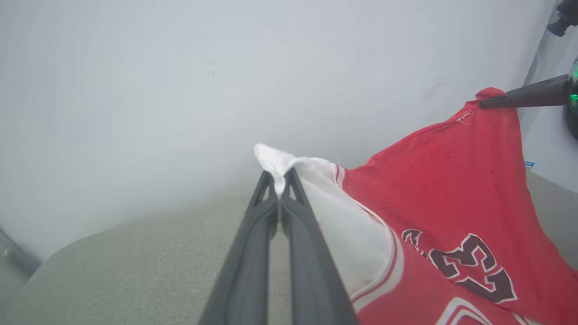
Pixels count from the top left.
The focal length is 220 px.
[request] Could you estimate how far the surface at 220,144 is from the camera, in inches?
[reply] 24.8 inches
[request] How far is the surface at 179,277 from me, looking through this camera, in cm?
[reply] 33.5 centimeters
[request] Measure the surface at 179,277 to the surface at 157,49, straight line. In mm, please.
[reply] 469 millimeters
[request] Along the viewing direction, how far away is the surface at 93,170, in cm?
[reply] 56.7 centimeters
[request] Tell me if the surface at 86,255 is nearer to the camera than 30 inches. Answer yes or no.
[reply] Yes
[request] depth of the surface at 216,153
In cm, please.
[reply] 64.0 centimeters
